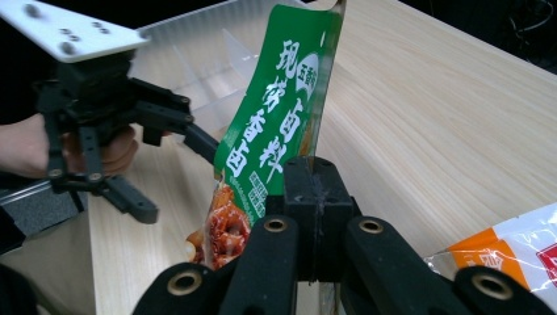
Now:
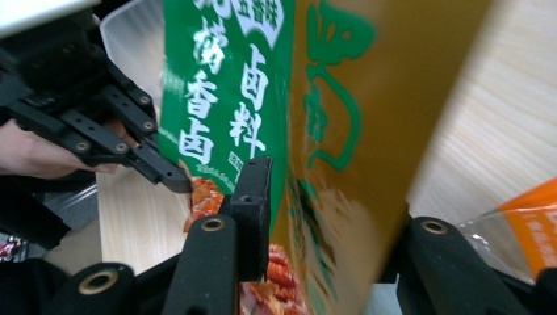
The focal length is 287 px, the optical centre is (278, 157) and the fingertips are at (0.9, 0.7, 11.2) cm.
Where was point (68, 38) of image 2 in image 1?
[119, 64]
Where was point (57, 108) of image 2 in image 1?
[92, 119]
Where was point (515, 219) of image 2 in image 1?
[459, 258]
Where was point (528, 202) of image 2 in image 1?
[468, 246]
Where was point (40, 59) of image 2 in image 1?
[95, 80]
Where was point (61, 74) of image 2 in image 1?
[102, 91]
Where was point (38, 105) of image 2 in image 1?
[78, 115]
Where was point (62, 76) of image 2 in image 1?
[102, 94]
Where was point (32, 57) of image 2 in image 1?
[93, 77]
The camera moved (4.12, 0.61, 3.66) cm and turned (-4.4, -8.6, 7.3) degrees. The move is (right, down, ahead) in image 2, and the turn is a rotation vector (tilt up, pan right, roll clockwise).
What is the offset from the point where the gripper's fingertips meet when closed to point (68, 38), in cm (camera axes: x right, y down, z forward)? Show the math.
Same point in image 1: (119, 64)
Lens distortion: small
Without the rotation = (119, 64) rotated by (4.4, 8.6, -7.3) degrees = (157, 64)
Shift in x = 157 - 68 = 89 px
Pixels from centre = 157 - 278 = -121 px
Depth = (focal length · move right - pixels from centre · move ahead) / shift = (287 · 4.12 - (-121) · 3.66) / 89 = (1182.44 - (-442.86)) / 89 = 1625.3 / 89 = 18.3 cm
Right of the camera = (x - centre x) · depth / focal length = (68 - 278) · 18.3 / 287 = -13.4 cm
Down from the camera = (y - centre y) · depth / focal length = (38 - 157) · 18.3 / 287 = -7.6 cm
Offset = (right, down, depth) - fingertips = (-13.4, -7.6, 18.3) - (0.9, 0.7, 11.2) = (-14.3, -8.3, 7.1) cm
Is that point where the fingertips would close? no
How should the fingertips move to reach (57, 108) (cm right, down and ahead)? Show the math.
Same point in image 1: (92, 119)
Lens distortion: small
Without the rotation = (92, 119) rotated by (4.4, 8.6, -7.3) degrees = (142, 120)
Shift in x = 142 - 57 = 85 px
Pixels from centre = 142 - 278 = -136 px
Depth = (focal length · move right - pixels from centre · move ahead) / shift = (287 · 4.12 - (-136) · 3.66) / 85 = (1182.44 - (-497.76)) / 85 = 1680.2 / 85 = 19.8 cm
Right of the camera ≈ -15.5 cm
Down from the camera ≈ -3.4 cm
Offset = (right, down, depth) - fingertips = (-15.5, -3.4, 19.8) - (0.9, 0.7, 11.2) = (-16.4, -4.1, 8.6) cm
Is that point where the fingertips would close? no
